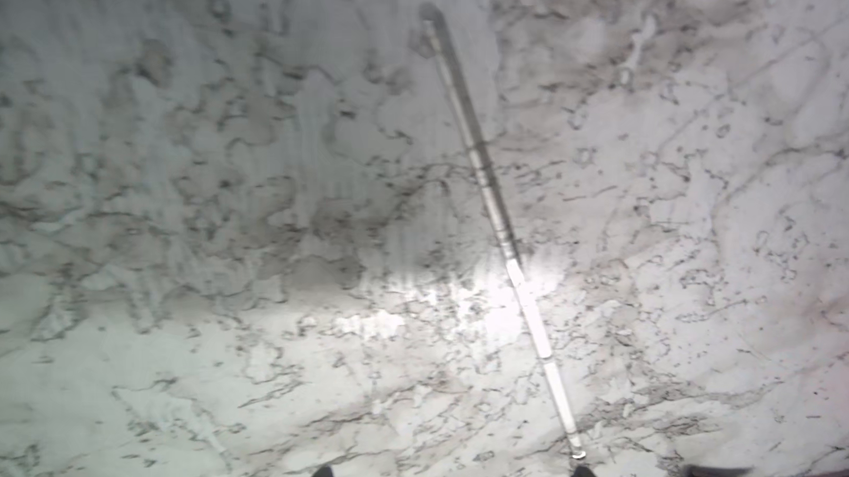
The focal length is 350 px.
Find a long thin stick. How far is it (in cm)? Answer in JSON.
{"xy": [437, 31], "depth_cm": 10.8}
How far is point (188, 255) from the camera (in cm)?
11.9
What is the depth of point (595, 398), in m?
0.18
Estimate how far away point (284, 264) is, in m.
0.13
